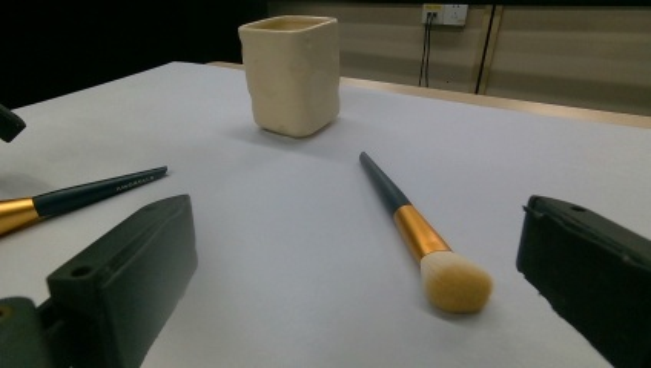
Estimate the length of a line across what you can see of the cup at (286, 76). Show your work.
Real size: about 9.6 cm
Edge pixels: (246, 77), (338, 75)
Size in pixels = sqrt((338 - 246)^2 + (77 - 75)^2) = 92 px
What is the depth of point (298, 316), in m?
0.180
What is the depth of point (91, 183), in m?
0.277
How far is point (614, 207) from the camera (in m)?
0.239
